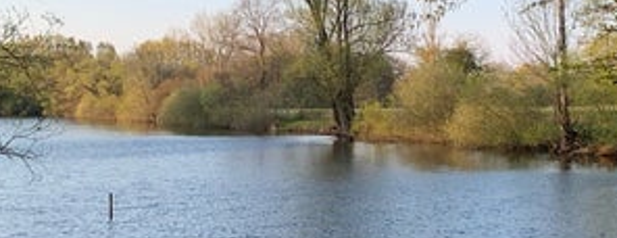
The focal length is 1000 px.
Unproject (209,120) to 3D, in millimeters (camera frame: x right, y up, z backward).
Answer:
(-6570, -65, -68085)

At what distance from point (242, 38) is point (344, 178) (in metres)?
38.5

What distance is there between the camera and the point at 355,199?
26439 millimetres

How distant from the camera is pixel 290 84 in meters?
63.7

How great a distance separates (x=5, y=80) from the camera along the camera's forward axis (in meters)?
10.8

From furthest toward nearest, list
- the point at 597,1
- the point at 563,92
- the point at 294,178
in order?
the point at 563,92 → the point at 294,178 → the point at 597,1

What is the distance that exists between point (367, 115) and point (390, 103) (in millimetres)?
1458

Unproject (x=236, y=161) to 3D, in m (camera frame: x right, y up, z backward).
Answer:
(-2.80, -1.69, -39.95)

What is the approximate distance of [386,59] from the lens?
57336 mm

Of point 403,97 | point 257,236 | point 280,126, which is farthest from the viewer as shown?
point 280,126

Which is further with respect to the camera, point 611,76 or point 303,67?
point 303,67

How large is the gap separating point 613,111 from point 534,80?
198 inches

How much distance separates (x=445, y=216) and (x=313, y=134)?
37.8m

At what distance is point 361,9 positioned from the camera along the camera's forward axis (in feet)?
182

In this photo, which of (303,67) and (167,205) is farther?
(303,67)

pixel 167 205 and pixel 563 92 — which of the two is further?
pixel 563 92

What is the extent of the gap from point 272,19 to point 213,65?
592cm

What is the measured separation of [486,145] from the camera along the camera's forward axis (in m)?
46.4

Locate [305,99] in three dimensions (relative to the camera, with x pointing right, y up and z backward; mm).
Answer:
(-154, 1271, -64307)

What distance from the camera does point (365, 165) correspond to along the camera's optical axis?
123 ft

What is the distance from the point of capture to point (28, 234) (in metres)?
21.4

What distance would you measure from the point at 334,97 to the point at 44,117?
139 ft

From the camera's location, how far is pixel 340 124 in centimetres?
5786
